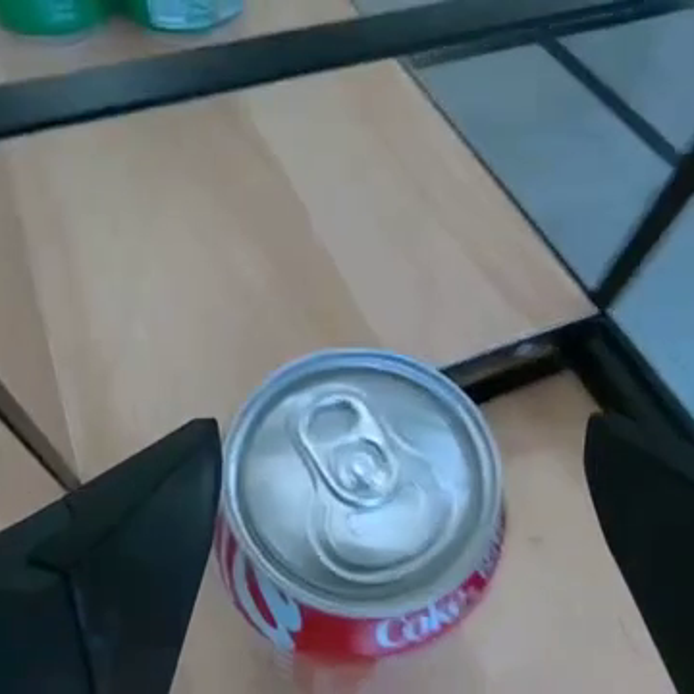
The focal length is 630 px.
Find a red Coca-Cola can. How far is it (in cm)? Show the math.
Pixel: (361, 506)
Endpoints: (220, 492), (502, 517)
Size in the image = √((502 - 220)² + (517 - 492)²) = 283 px
Physical size ≈ 4.6 cm
Depth = focal length · physical size / size in the image = 630 · 4.6 / 283 = 10.2 cm
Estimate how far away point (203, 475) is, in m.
0.096
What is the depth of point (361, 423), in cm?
11.1
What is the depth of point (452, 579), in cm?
10.0
